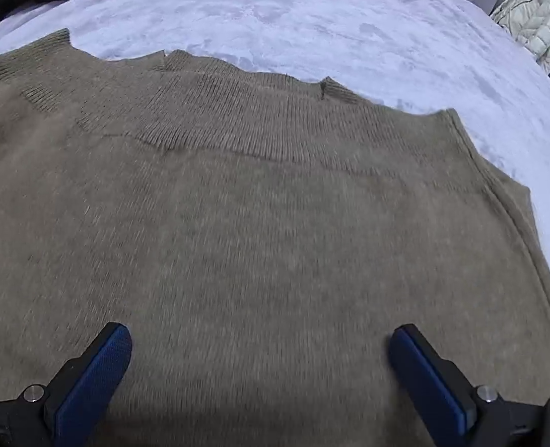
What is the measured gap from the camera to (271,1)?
31.8 centimetres

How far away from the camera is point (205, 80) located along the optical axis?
193 mm

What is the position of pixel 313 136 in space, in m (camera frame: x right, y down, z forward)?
(0.023, -0.052, 0.179)

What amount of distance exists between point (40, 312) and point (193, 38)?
25.5 cm

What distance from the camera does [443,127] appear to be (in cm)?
20.1

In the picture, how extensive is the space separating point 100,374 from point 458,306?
0.150m

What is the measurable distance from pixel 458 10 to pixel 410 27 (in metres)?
0.414

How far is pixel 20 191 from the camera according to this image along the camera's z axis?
0.400 ft

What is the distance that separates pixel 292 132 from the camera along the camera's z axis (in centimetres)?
17.8

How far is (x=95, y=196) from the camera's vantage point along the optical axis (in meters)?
0.129

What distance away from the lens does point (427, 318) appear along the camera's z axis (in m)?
0.121

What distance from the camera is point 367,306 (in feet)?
0.402

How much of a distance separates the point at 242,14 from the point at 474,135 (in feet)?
0.868

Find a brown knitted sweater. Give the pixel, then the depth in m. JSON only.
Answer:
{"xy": [249, 218], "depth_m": 0.136}

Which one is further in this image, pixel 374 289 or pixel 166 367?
pixel 374 289

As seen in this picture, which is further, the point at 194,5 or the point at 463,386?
the point at 194,5

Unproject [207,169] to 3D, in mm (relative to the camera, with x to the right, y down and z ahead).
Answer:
(-33, -27, 148)

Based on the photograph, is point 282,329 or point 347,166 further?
point 347,166
